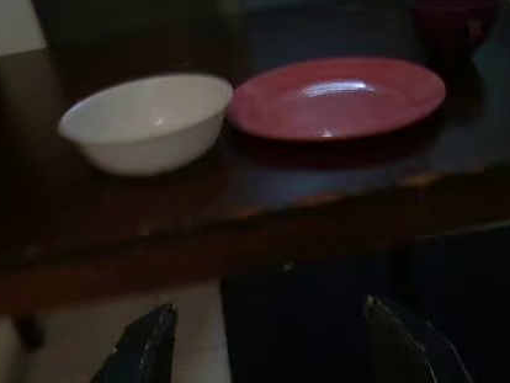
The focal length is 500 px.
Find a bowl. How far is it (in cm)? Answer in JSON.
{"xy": [148, 122], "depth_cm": 46.1}
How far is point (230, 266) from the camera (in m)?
0.36
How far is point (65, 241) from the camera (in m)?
0.36
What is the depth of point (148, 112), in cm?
46.5
